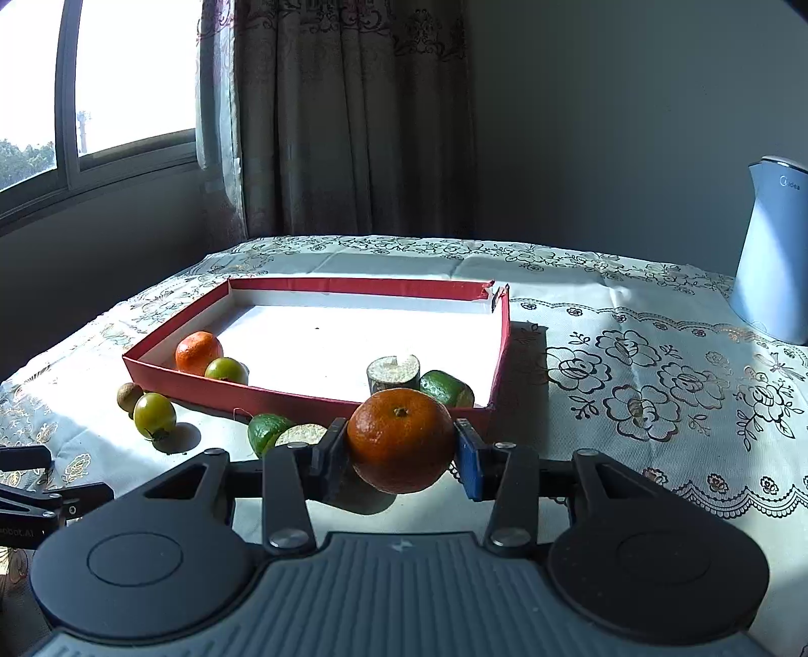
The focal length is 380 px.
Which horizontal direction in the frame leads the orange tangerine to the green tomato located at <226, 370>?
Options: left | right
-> left
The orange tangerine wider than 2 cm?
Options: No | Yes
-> Yes
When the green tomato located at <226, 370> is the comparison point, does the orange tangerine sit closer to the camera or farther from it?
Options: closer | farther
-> closer
